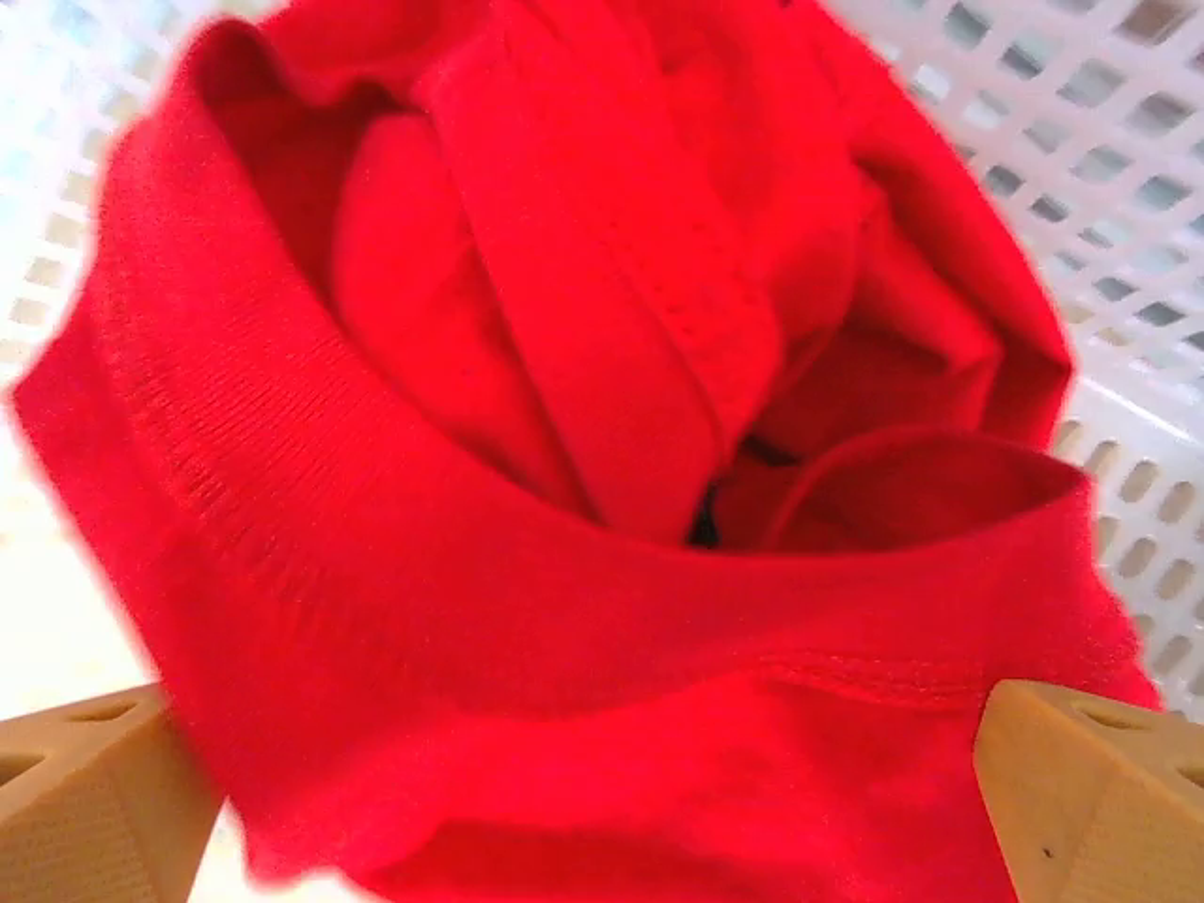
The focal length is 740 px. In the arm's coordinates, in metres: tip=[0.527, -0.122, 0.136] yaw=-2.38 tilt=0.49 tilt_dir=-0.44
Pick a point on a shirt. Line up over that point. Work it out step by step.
Shirt: pixel (471, 621)
Spot straight below the gripper: (603, 714)
Offset right in the image ≈ -0.012 m
Offset up in the image ≈ 0.015 m
Image right, in the arm's axes = (cos(yaw), sin(yaw)) = (cos(-2.38), sin(-2.38)) = (-0.724, -0.690)
Image up, in the arm's axes = (-sin(yaw), cos(yaw)) = (0.690, -0.724)
Move = offset right × image right + offset up × image up = -0.012 × (-0.724, -0.690) + 0.015 × (0.690, -0.724) = (0.019, -0.003) m
Goal = tip + move = (0.527, -0.122) + (0.019, -0.003) = (0.546, -0.125) m
Distance to move = √(0.019² + (-0.003)²) = 0.019 m
Lined up before moving (within 0.02 m)? 0.019 < 0.02, so yes
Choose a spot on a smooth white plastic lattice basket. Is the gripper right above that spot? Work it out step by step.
Smooth white plastic lattice basket: pixel (1054, 113)
Spot straight below the gripper: (603, 714)
Offset right in the image ≈ 0.070 m
Offset up in the image ≈ 0.092 m
Image right, in the arm's axes = (cos(yaw), sin(yaw)) = (cos(-2.38), sin(-2.38)) = (-0.724, -0.690)
Image up, in the arm's axes = (-sin(yaw), cos(yaw)) = (0.690, -0.724)
Move = offset right × image right + offset up × image up = 0.070 × (-0.724, -0.690) + 0.092 × (0.690, -0.724) = (0.013, -0.115) m
Goal = tip + move = (0.527, -0.122) + (0.013, -0.115) = (0.540, -0.237) m
Distance to move = √(0.013² + (-0.115)²) = 0.116 m
Lined up (within 0.02 m)? 0.116 ≥ 0.02, so no
